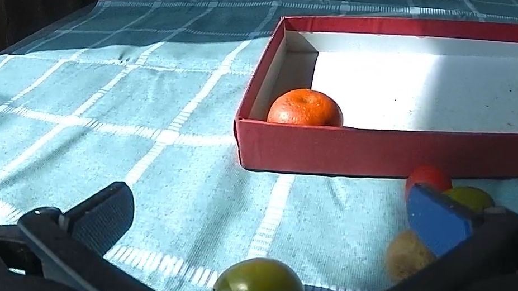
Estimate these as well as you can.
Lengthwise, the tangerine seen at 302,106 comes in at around 4.0 cm.
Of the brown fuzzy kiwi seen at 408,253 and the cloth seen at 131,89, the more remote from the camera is the cloth.
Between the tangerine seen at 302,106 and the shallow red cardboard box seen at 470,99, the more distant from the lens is the shallow red cardboard box.
